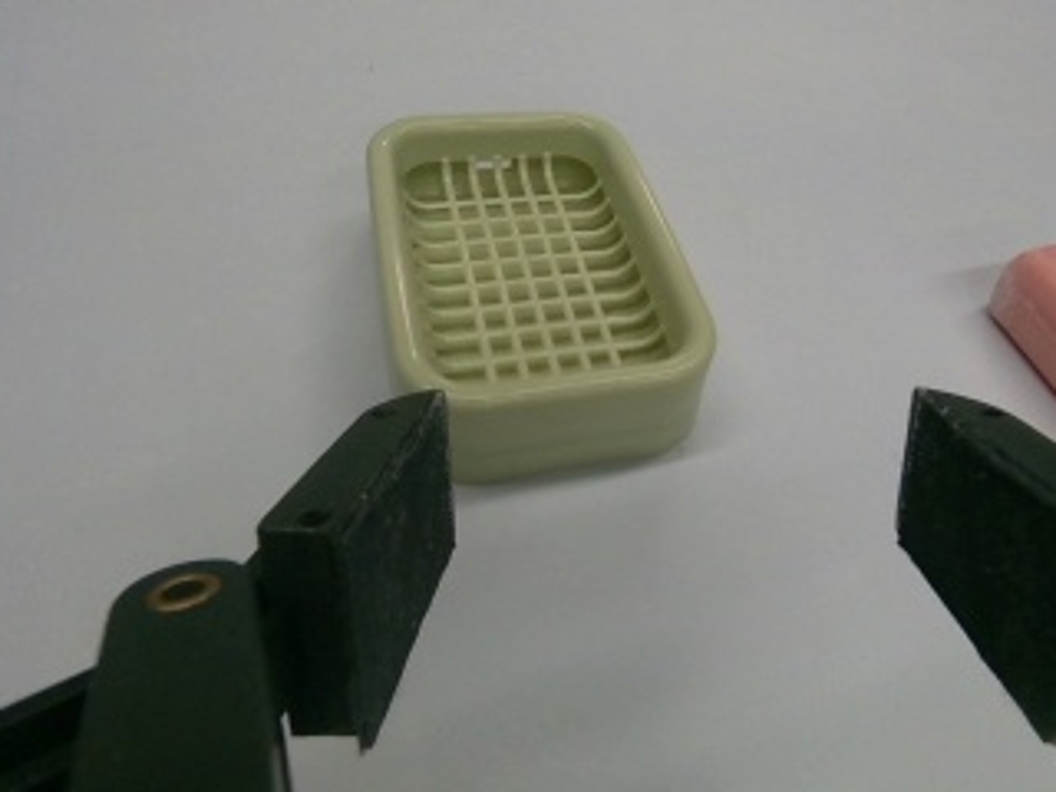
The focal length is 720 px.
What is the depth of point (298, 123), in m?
0.28
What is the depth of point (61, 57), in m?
0.28
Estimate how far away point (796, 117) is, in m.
0.33
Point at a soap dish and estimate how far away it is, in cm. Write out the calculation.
Location: (542, 282)
Edges: (388, 309), (688, 266)
Size in pixels = sqrt((688 - 388)**2 + (309 - 266)**2) = 303 px
Real size ~ 8.4 cm
Depth = focal length * real size / size in pixels = 720 * 8.4 / 303 = 20.0 cm
